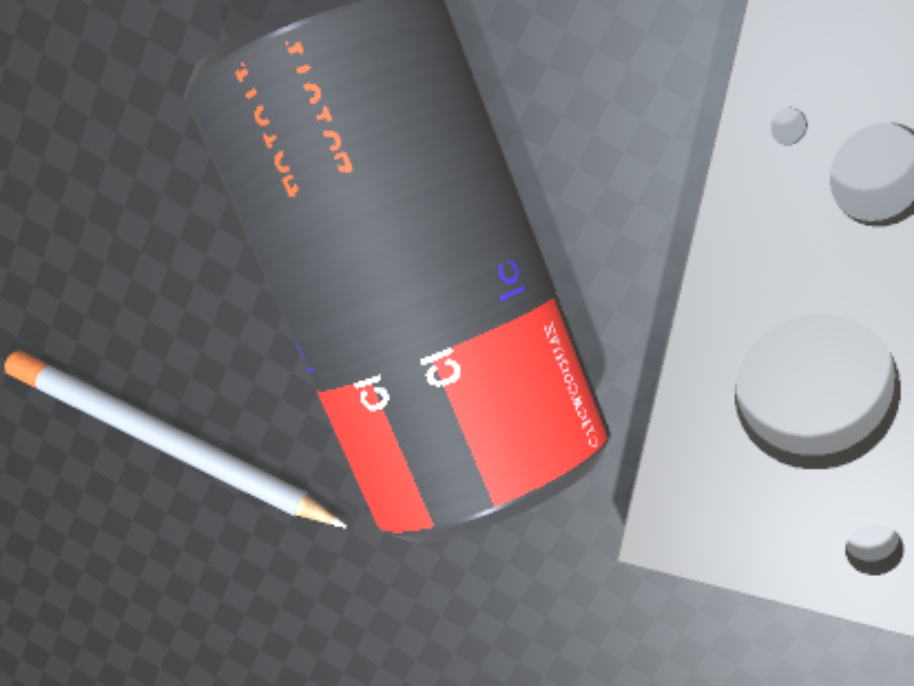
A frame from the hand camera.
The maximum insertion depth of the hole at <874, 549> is 0.01 m.
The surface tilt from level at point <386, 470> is 24 deg.
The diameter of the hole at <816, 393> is 0.04 m.
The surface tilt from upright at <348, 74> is 61 deg.
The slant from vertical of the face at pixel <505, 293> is 34 deg.
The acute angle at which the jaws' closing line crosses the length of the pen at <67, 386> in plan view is 26 deg.
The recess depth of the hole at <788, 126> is 0.01 m.
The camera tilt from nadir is 21 deg.
